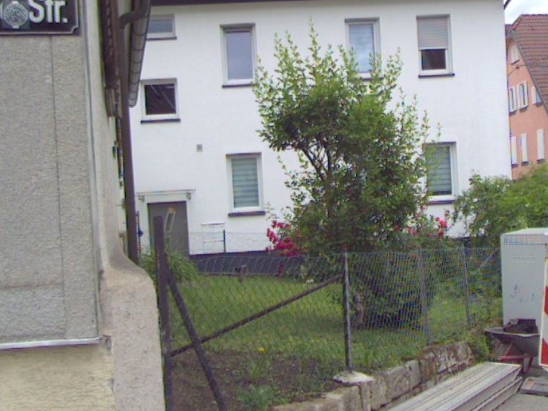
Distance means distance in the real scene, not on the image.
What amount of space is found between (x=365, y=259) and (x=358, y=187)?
0.70 meters

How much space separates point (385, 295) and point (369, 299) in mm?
172

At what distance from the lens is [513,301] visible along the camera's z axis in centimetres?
872

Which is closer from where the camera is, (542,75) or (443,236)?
(443,236)

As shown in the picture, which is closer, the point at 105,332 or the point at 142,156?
the point at 105,332

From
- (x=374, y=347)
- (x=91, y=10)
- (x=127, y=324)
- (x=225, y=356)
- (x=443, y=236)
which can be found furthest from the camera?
(x=443, y=236)

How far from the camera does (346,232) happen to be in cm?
760

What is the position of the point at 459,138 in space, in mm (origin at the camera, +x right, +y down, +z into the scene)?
(4548, -1574, 19199)

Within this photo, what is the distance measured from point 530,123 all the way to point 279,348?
4339cm

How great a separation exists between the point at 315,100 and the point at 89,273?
4.58 m

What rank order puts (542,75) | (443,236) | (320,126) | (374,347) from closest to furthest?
1. (374,347)
2. (320,126)
3. (443,236)
4. (542,75)

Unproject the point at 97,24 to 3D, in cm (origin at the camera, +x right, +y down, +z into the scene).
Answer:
(-96, -94, 429)

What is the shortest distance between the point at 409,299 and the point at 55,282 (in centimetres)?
577

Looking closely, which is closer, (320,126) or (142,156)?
(320,126)

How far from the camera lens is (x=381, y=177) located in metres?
8.37

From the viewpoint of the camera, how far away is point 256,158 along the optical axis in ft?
62.3

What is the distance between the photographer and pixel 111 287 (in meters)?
3.17

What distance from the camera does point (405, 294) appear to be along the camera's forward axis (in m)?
7.90

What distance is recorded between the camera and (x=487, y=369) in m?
7.15

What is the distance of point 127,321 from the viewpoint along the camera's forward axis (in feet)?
10.3

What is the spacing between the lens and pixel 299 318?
8.12m

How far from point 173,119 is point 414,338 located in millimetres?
12636

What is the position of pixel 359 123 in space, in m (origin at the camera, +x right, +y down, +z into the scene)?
(0.82, -0.76, 7.53)
